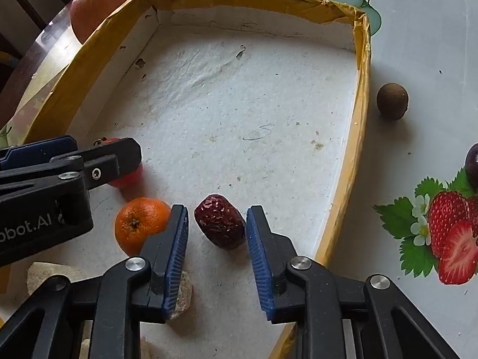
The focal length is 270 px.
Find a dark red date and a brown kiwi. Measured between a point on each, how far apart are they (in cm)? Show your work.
Dark red date: pixel (220, 228), depth ≈ 12.5 cm
Brown kiwi: pixel (392, 101), depth ≈ 13.0 cm
Difference across the image ≈ 12.0 cm
Depth difference = 13.0 - 12.5 = 0.5 cm
Total distance = √(difference across the image² + depth difference²) = √(12.0² + 0.5²) = 12.0 cm
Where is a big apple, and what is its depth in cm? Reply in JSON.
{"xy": [95, 9], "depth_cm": 21.2}
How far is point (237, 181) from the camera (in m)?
0.15
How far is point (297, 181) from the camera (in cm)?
14.1
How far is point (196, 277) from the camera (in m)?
0.13
